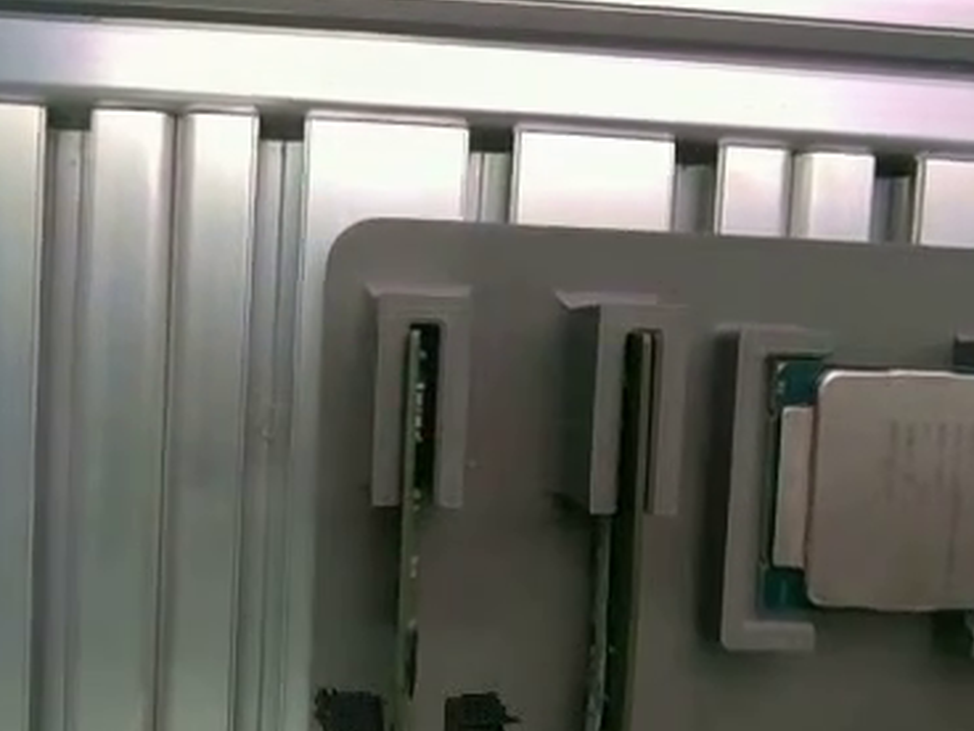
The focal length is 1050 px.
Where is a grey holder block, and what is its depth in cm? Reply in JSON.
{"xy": [445, 308], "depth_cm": 17.4}
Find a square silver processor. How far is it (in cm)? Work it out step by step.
Pixel: (898, 467)
Opposite edges: (901, 372), (901, 610)
Apparent size = 610 - 372 = 238 px
Physical size ≈ 4.3 cm
Distance = focal length * physical size / apparent size = 1050 * 4.3 / 238 = 19.0 cm
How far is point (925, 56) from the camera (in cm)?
20.3
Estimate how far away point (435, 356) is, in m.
0.172
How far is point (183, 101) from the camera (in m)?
0.196
